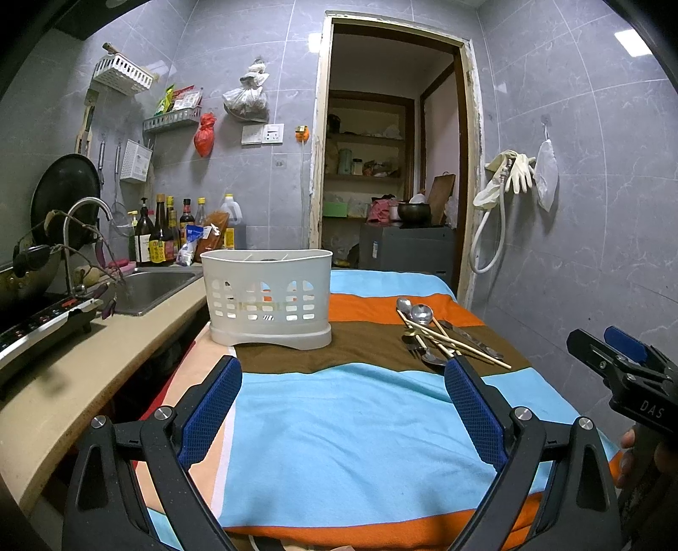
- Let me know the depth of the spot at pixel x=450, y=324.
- 0.44 meters
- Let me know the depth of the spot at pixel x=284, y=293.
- 0.33 meters
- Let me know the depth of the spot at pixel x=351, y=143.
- 2.14 meters
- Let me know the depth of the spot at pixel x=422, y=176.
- 2.02 meters
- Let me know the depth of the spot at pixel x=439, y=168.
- 1.71 meters
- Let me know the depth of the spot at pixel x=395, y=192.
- 2.28 meters
